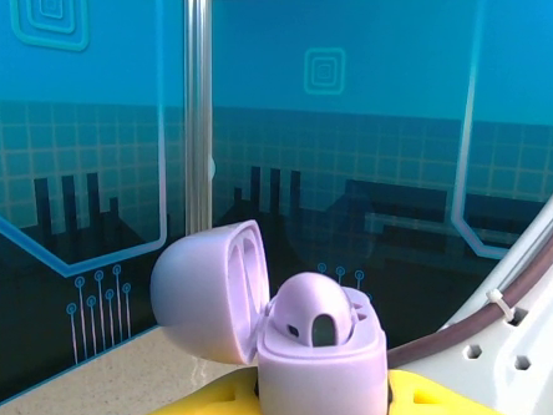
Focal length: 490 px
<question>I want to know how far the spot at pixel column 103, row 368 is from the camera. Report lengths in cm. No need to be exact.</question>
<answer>Approx. 77 cm.</answer>
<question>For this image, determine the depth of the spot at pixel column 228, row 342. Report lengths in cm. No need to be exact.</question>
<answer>Approx. 7 cm.</answer>
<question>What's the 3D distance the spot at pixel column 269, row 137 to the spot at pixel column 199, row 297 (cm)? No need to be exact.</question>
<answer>Approx. 84 cm.</answer>
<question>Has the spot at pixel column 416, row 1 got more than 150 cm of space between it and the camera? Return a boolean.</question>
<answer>False</answer>
